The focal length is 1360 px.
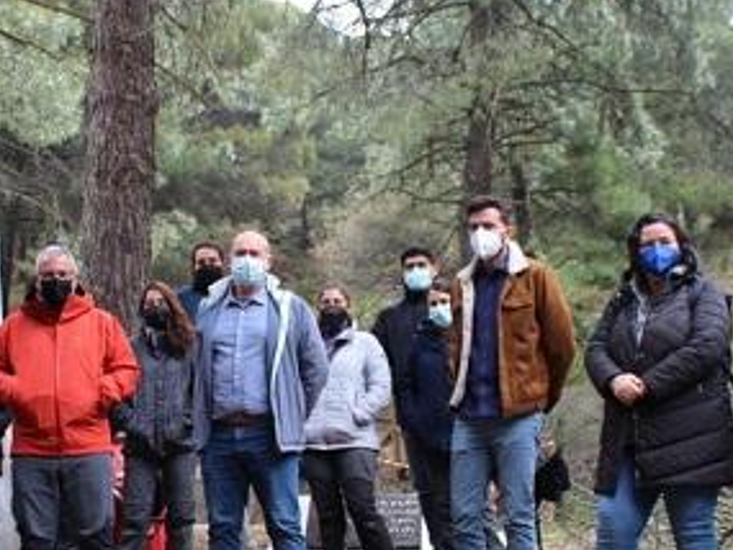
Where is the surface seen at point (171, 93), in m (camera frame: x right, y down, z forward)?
(-1.39, -1.29, 9.59)

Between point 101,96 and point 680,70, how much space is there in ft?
22.9

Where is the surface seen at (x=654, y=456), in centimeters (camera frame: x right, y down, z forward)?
(105, 66, 503)

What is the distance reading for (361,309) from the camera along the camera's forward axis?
1649cm

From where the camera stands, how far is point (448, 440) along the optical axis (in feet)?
22.2

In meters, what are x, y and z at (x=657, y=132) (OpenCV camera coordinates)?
(2.75, -1.35, 13.01)

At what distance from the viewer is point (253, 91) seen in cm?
1473

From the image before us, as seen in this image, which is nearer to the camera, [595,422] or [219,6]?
[219,6]

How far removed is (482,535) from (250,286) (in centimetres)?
143

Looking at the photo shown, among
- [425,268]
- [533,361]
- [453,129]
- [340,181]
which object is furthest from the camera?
[340,181]

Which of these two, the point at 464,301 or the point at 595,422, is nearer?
the point at 464,301

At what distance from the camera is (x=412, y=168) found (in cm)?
1349

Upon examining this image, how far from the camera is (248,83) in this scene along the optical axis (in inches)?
548

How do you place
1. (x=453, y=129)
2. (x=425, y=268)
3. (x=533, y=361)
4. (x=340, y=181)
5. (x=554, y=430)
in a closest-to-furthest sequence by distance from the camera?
(x=533, y=361) < (x=425, y=268) < (x=554, y=430) < (x=453, y=129) < (x=340, y=181)

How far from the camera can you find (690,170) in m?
14.6

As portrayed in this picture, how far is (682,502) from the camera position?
506 cm

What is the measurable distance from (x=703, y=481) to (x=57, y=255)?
2.72 meters

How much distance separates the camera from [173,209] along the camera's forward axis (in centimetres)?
1897

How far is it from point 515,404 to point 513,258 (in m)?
0.60

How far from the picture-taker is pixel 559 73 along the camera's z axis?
40.5 ft

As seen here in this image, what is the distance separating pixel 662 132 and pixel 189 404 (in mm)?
8208

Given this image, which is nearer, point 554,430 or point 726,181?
point 554,430

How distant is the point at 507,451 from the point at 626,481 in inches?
20.1
